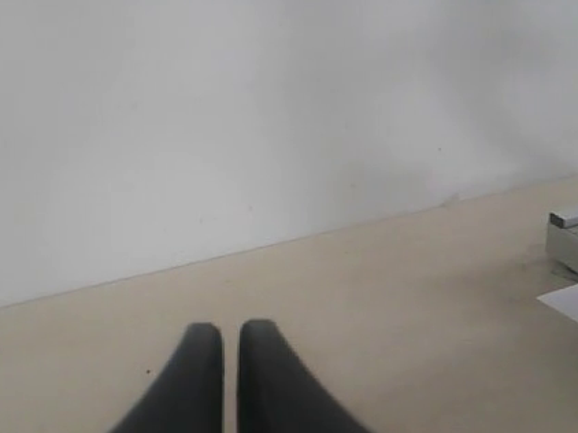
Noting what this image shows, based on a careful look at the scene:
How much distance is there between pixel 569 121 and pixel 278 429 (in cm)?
75.6

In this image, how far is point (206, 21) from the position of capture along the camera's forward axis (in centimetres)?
60.3

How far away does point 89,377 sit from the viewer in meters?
0.52

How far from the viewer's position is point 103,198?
0.64 m

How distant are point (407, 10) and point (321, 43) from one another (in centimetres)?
8.9

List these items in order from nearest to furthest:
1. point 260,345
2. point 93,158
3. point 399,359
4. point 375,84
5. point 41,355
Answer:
point 260,345 < point 399,359 < point 41,355 < point 93,158 < point 375,84

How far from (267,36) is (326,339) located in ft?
0.94

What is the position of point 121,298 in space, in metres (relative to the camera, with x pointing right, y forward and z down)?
(-0.164, 0.632, 0.080)

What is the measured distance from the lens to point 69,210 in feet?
2.08

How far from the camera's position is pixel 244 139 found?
658mm

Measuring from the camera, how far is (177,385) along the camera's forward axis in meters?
0.09

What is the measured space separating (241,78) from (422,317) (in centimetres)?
27.5

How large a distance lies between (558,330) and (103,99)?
1.416 feet

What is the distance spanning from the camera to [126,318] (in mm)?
599

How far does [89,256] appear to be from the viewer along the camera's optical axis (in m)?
0.66

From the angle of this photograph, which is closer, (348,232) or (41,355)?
(41,355)

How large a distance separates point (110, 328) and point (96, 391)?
8.6 centimetres

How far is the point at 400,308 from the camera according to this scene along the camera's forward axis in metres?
0.57

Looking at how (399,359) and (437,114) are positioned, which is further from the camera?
(437,114)

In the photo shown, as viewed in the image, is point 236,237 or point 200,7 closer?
point 200,7

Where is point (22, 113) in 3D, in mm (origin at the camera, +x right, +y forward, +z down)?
(-244, 586, -95)

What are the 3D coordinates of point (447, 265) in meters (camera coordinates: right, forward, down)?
(0.146, 0.633, 0.045)

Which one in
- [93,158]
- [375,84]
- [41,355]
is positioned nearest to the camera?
[41,355]
